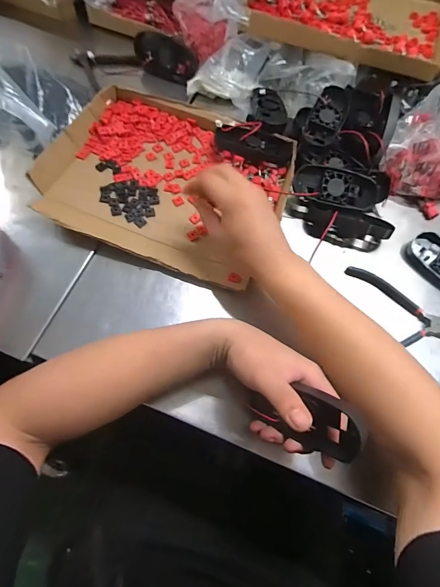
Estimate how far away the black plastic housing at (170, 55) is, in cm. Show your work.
Edges: (133, 43), (198, 68)
True span: about 12.0 cm
Apparent span = sqrt((198 - 133)^2 + (68 - 43)^2) = 70 px
Focal length: about 330 px
Depth = focal length * true span / apparent span = 330 * 12.0 / 70 = 56.6 cm
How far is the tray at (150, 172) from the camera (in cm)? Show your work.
Edges: (33, 204), (248, 282)
True span: about 32.9 cm
Apparent span = sqrt((248 - 33)^2 + (282 - 204)^2) = 229 px
Depth = focal length * true span / apparent span = 330 * 32.9 / 229 = 47.4 cm
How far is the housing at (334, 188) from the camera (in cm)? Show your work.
Edges: (292, 183), (388, 193)
True span: about 13.4 cm
Apparent span = sqrt((388 - 292)^2 + (193 - 183)^2) = 97 px
Depth = focal length * true span / apparent span = 330 * 13.4 / 97 = 45.6 cm
